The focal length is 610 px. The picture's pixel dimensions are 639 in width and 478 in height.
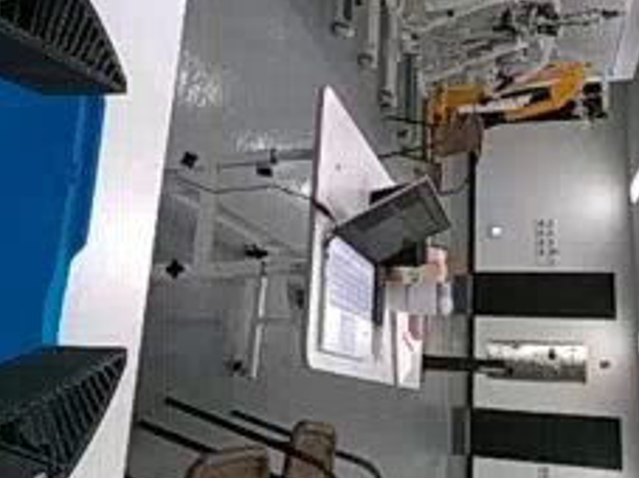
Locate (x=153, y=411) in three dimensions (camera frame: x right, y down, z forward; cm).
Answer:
(-50.7, 52.7, 189.3)

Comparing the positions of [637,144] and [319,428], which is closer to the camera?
[319,428]

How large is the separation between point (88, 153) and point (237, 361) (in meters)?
2.103

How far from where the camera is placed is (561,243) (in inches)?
334.05

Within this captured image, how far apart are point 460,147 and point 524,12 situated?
45.16 inches

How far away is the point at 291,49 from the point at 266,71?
325 mm

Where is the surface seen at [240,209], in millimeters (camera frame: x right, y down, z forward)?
(-318, -121, 2472)

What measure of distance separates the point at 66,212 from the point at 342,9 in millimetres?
3410

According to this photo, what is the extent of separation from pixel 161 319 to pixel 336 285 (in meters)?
0.852

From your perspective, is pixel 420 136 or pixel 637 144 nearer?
pixel 420 136

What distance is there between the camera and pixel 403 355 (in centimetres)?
189.0

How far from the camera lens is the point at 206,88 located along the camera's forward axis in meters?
2.239

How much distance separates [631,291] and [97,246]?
888.3 centimetres

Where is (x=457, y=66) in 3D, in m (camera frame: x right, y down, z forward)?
(1.217, -1.535, 5.325)

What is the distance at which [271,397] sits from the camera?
8.917 ft

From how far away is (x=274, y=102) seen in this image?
9.159ft

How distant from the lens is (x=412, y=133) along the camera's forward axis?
5513 mm

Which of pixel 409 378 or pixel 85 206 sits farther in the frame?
pixel 409 378

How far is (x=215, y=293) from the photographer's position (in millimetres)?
2249

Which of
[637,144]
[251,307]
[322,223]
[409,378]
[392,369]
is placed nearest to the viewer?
[322,223]

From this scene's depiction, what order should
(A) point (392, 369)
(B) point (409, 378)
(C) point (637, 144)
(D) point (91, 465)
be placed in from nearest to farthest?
(D) point (91, 465) → (A) point (392, 369) → (B) point (409, 378) → (C) point (637, 144)

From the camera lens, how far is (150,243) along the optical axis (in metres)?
0.590

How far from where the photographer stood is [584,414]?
8.373 m
